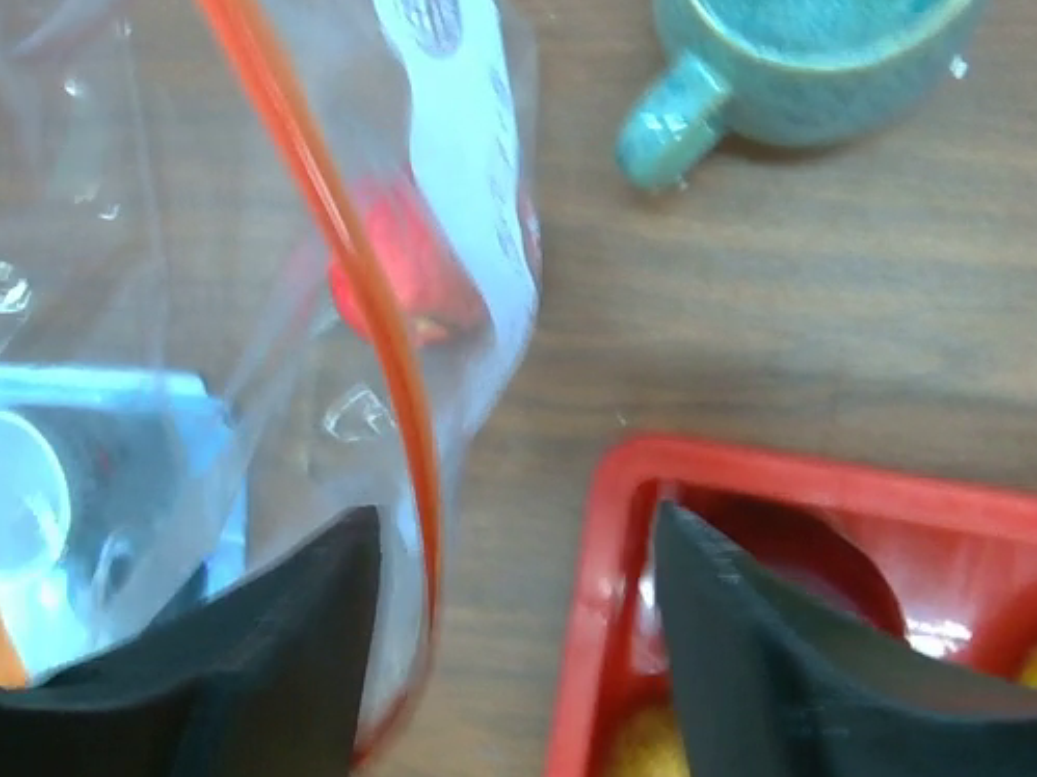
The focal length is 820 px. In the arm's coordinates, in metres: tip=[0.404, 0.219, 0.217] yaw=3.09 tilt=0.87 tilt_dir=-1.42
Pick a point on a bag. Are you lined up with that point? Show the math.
Bag: at (115, 185)
Going straight down, the gripper lands at: (603, 469)
Offset right in the picture ≈ -0.241 m
Offset up in the picture ≈ 0.123 m
Picture right, in the arm's axes = (cos(yaw), sin(yaw)) = (cos(3.09), sin(3.09)) = (-0.999, 0.052)
Picture up, in the arm's axes = (-sin(yaw), cos(yaw)) = (-0.052, -0.999)
Move = offset right · picture right + offset up · picture up = -0.241 · (-0.999, 0.052) + 0.123 · (-0.052, -0.999) = (0.234, -0.135) m
Goal = tip + move = (0.404, 0.219) + (0.234, -0.135) = (0.638, 0.084) m
Length of the move = √(0.234² + (-0.135)²) = 0.270 m
Lined up (within 0.02 m)? 0.270 ≥ 0.02, so no
